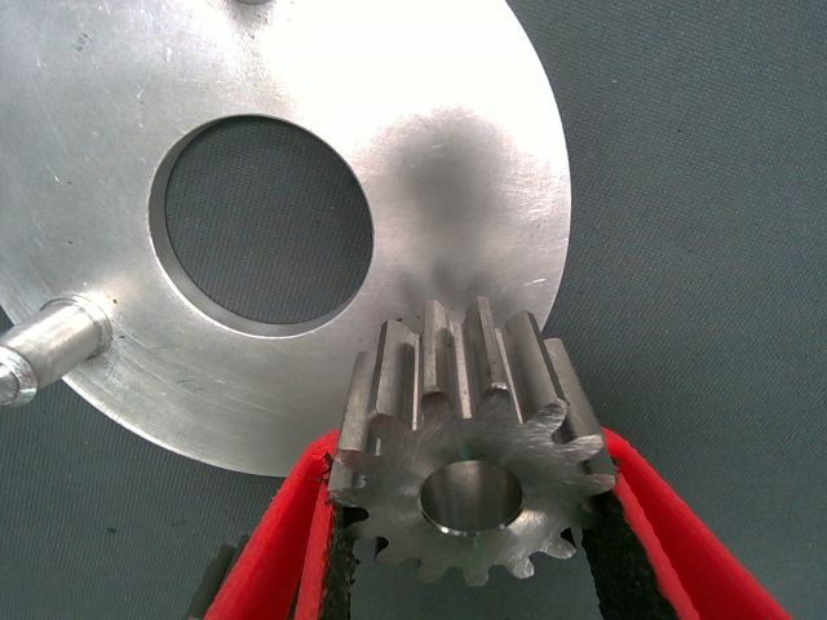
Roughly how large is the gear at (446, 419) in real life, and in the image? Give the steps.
Real size ≈ 4.9 cm
Opposite edges: (402, 324), (518, 576)
Size in pixels = √((518 - 402)² + (576 - 324)²) = 277 px
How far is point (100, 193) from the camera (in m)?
0.102
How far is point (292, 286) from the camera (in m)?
0.117
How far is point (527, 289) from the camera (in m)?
0.113
